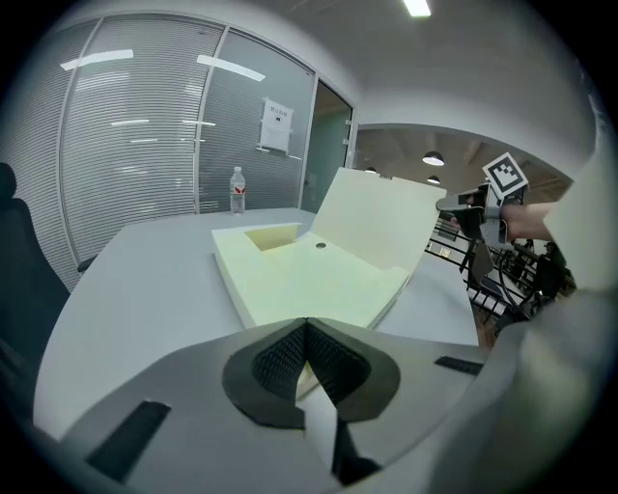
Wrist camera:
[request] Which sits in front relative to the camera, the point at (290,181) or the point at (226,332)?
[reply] the point at (226,332)
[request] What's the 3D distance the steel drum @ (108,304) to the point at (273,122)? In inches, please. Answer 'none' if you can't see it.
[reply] none
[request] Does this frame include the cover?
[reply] yes
